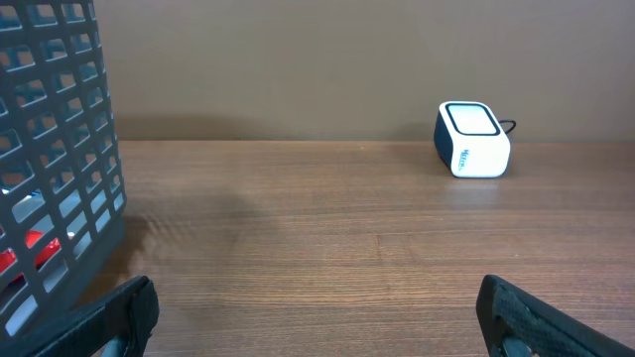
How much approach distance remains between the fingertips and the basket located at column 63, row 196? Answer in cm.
16.8 centimeters
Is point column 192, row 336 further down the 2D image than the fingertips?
Yes
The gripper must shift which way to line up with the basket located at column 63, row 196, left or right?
Left
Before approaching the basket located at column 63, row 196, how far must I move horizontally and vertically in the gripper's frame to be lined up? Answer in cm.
21.9 centimeters to the left / 6.2 centimeters down
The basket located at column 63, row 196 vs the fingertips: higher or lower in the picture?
Higher
